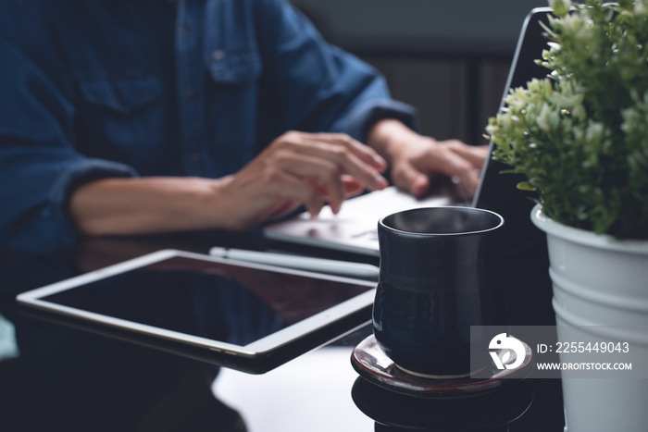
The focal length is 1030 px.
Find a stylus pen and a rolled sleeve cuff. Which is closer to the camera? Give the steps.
Stylus pen: pixel (300, 262), depth ≈ 77.5 cm
Rolled sleeve cuff: pixel (75, 182), depth ≈ 100.8 cm
Comparison: 77.5 < 100.8
Answer: stylus pen
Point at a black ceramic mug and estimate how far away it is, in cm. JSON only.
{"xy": [438, 287], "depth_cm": 53.9}
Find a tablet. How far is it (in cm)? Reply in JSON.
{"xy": [208, 308], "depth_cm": 68.2}
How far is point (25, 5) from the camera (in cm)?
114.1
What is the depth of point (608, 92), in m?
0.47
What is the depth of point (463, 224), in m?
0.58
